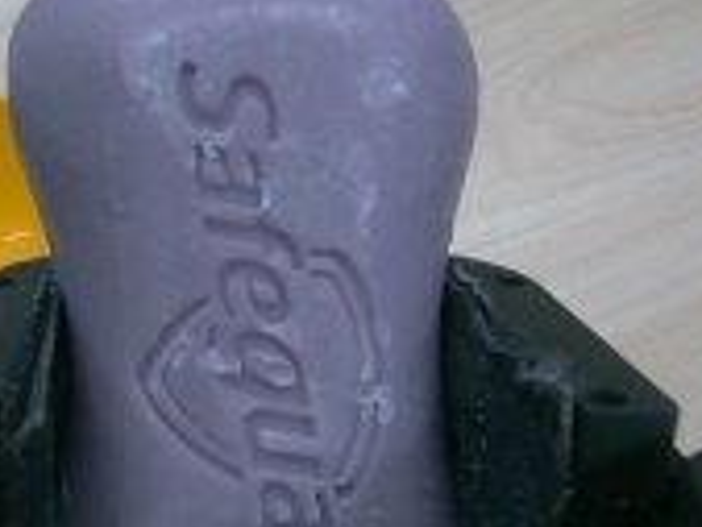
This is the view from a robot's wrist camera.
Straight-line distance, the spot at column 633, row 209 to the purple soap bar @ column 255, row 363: 198 mm.
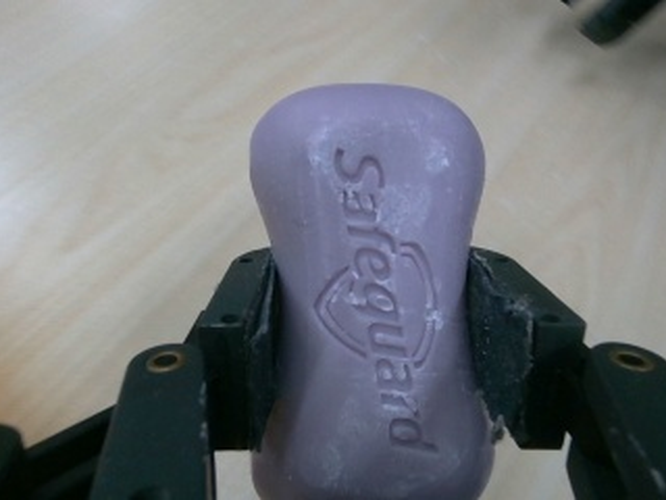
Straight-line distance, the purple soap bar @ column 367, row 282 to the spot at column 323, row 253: 9 mm.
